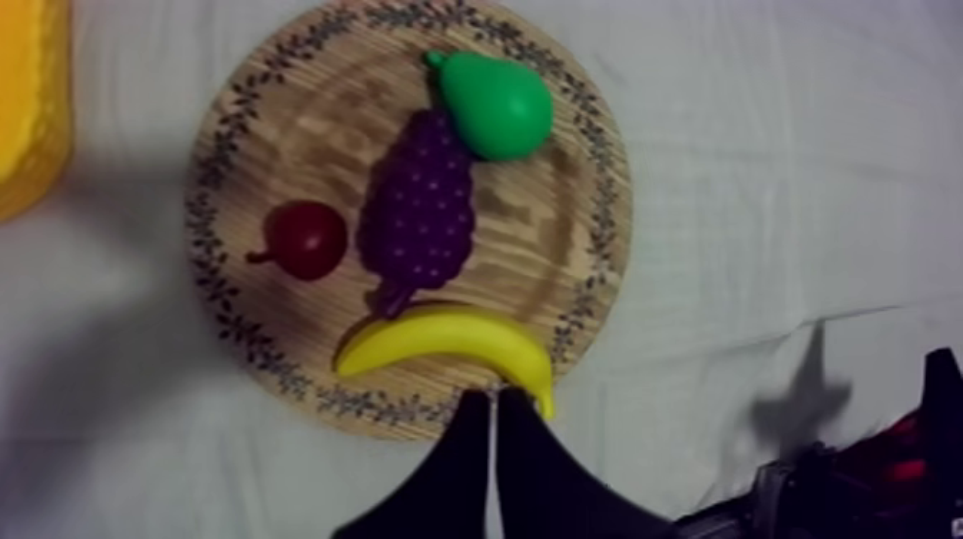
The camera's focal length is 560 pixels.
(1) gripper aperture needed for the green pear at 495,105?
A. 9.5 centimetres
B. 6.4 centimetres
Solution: B
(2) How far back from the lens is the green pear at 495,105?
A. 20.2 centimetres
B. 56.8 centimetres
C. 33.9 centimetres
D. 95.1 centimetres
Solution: C
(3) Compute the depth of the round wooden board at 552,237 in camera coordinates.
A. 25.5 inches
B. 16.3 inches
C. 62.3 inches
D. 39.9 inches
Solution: B
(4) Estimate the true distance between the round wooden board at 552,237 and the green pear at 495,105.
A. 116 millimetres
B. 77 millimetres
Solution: A
